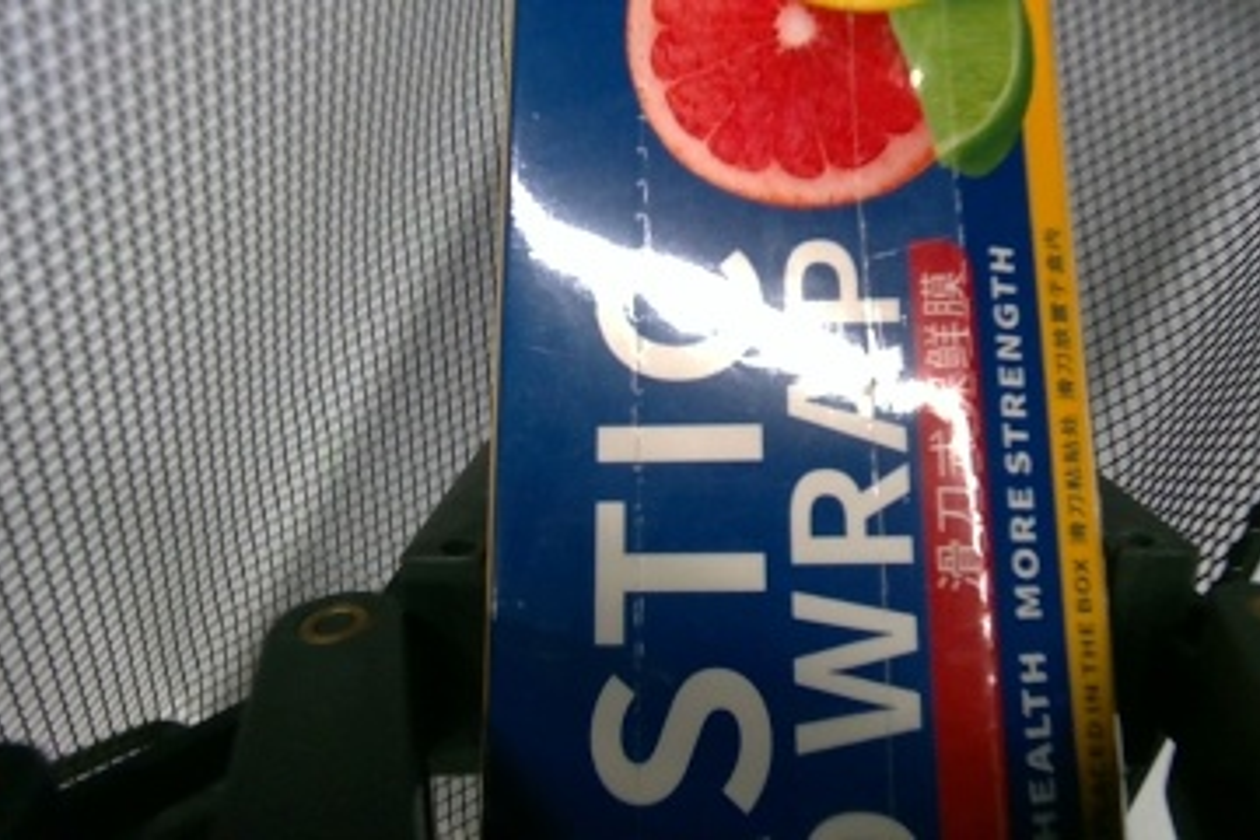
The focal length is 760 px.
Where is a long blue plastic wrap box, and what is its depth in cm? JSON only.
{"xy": [782, 526], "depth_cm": 7.2}
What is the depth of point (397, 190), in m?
0.20
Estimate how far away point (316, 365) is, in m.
0.20
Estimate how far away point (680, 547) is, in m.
0.07
